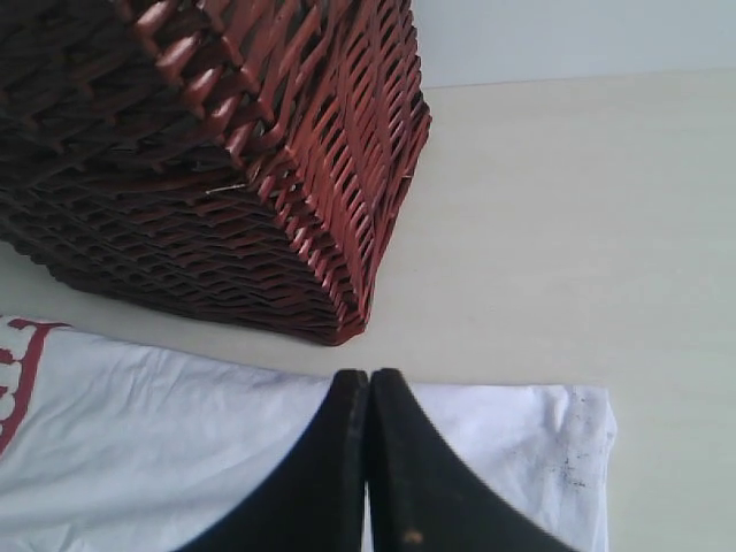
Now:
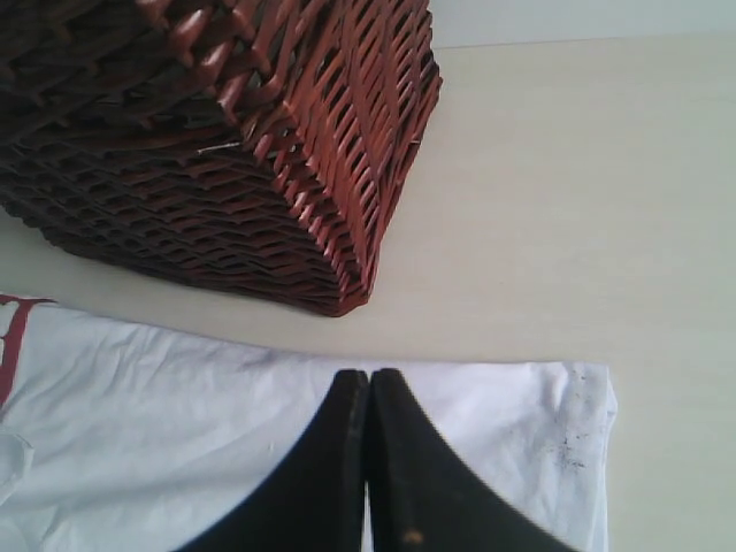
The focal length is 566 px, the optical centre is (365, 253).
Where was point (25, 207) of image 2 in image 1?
[35, 245]
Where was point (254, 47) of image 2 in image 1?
[260, 100]
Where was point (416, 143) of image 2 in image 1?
[408, 177]
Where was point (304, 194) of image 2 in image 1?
[303, 230]
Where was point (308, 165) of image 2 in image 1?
[308, 202]
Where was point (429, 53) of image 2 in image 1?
[419, 94]
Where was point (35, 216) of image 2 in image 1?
[42, 254]
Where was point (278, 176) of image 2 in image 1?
[280, 213]
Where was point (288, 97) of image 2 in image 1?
[289, 142]
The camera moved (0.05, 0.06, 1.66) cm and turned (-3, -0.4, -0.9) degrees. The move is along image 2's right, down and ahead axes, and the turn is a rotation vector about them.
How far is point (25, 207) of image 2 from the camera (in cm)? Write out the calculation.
In image 1: (35, 245)
Lens distortion: small
Without the rotation = (35, 245) rotated by (3, 0.4, 0.9) degrees = (40, 210)
Shift in x = 40 - 25 = 15 px
Pixels from centre = 40 - 365 = -325 px
Depth = (focal length * move right - pixels from centre * move ahead) / shift = (566 * 0.05 - (-325) * 1.66) / 15 = (28.3 - (-539.5)) / 15 = 567.8 / 15 = 37.9 cm
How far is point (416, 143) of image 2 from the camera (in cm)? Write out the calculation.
In image 1: (408, 177)
Lens distortion: small
Without the rotation = (408, 177) rotated by (3, 0.4, 0.9) degrees = (414, 147)
Shift in y = 147 - 143 = 4 px, too small to triangulate
Depth by eye ≈ 45.0 cm
